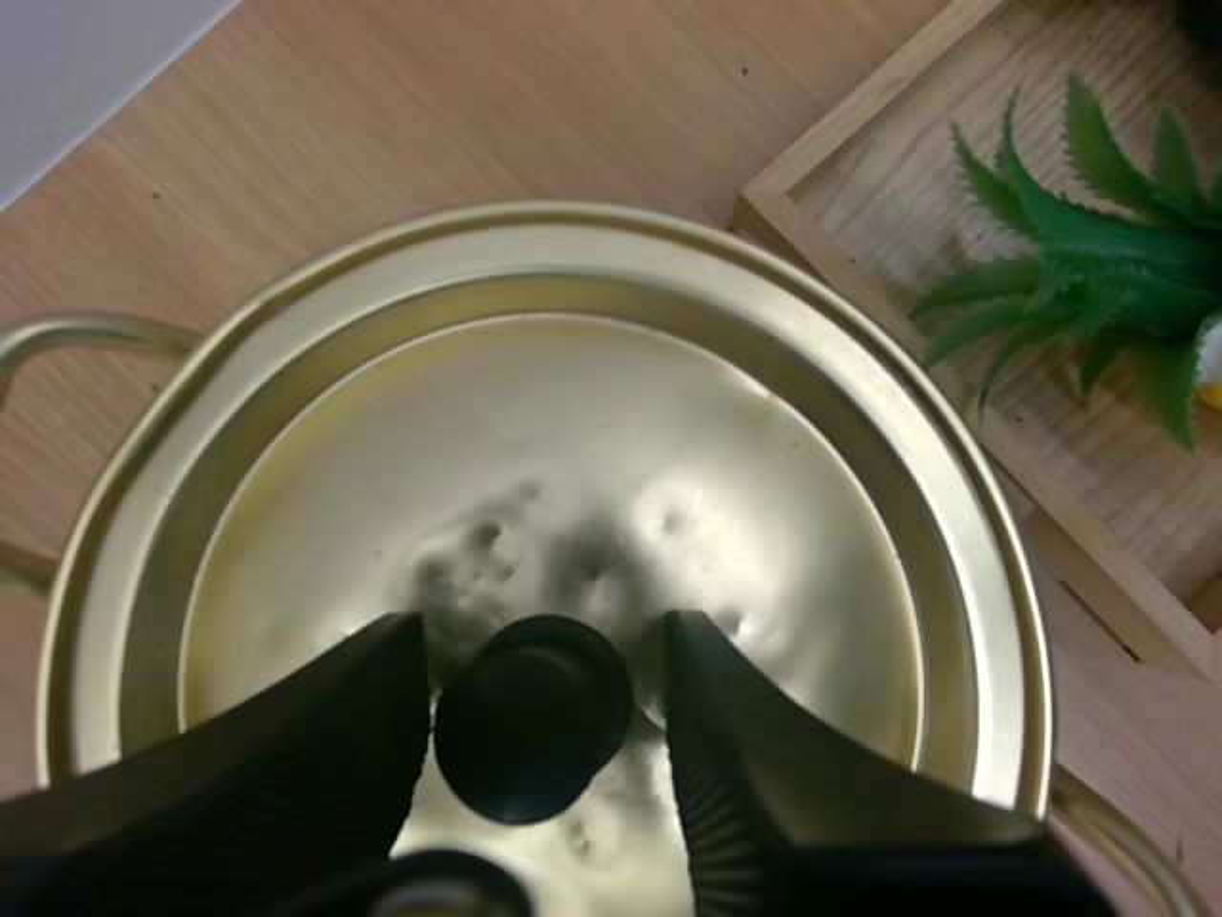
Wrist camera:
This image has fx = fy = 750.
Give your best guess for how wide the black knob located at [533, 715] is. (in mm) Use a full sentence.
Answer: Edge to edge, the black knob located at [533, 715] spans 34 millimeters.
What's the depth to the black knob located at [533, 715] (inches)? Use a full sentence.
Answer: In this image, the depth of the black knob located at [533, 715] is roughly 4.3 inches.
